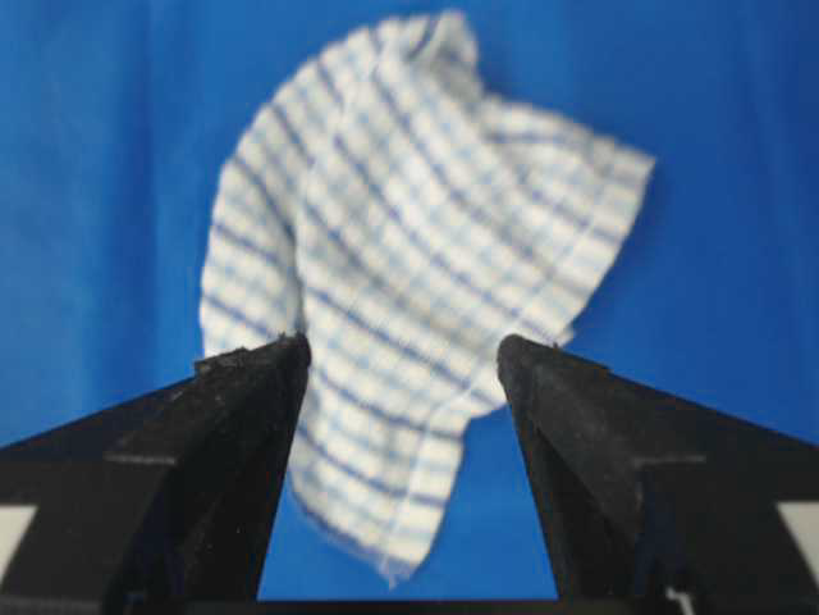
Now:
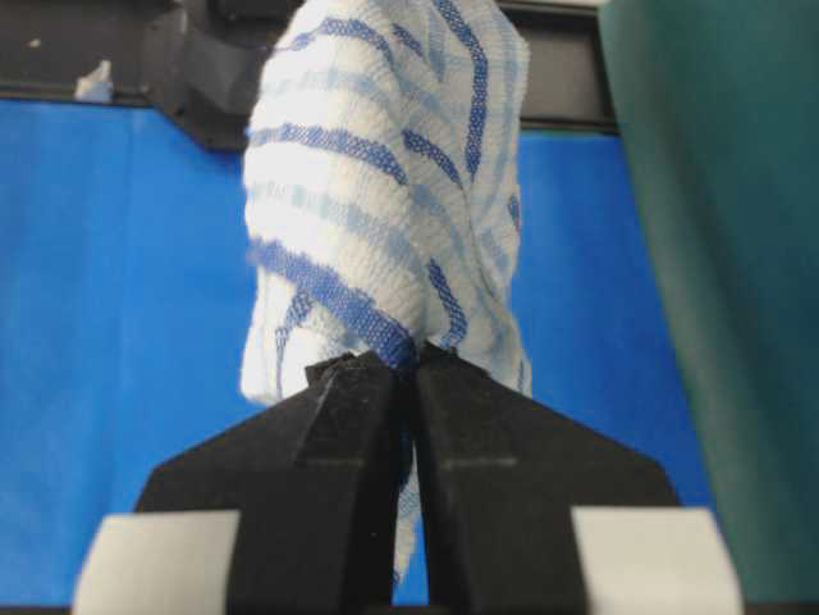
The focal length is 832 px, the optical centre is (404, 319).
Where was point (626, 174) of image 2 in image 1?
out of view
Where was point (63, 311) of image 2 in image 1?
out of view
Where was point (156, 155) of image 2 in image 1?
out of view
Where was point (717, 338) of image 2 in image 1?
out of view
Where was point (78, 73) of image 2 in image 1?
out of view
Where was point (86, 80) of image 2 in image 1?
out of view
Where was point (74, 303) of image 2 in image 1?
out of view
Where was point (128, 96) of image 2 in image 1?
out of view
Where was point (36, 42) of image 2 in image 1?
out of view
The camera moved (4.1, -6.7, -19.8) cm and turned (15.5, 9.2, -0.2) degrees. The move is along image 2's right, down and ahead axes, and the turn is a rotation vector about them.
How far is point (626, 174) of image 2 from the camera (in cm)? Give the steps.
In image 1: out of view, so can't triangulate
Estimated depth ≈ 67.5 cm
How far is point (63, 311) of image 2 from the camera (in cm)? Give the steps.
In image 1: out of view, so can't triangulate
Estimated depth ≈ 54.1 cm
